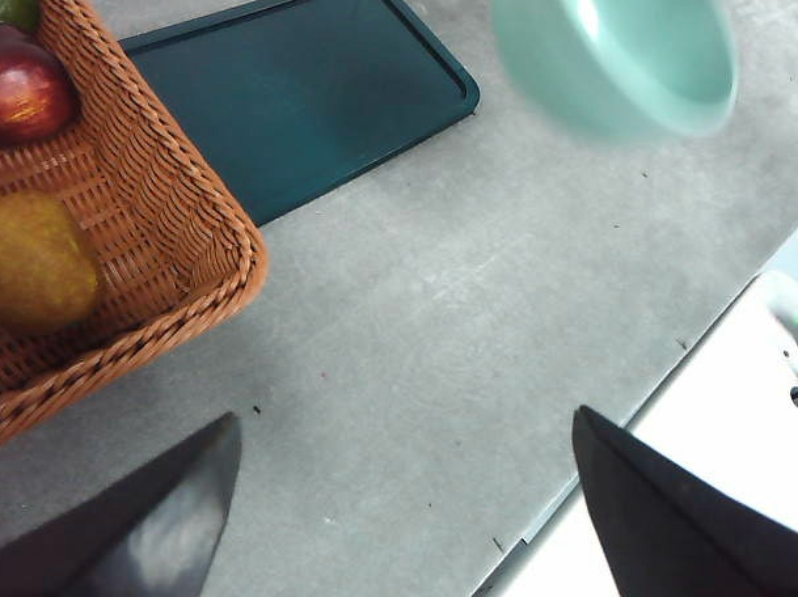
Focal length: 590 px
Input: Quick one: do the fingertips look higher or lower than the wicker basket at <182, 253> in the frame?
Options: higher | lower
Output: lower
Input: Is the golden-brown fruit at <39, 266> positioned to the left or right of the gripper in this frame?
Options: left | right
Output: left
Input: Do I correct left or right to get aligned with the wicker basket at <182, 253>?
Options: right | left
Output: left
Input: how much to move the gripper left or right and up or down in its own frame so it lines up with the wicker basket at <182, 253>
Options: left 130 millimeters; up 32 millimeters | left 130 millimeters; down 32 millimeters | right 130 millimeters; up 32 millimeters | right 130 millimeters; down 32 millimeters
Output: left 130 millimeters; down 32 millimeters
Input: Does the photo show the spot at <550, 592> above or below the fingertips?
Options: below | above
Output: below
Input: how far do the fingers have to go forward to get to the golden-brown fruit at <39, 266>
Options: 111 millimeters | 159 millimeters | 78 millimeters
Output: 159 millimeters
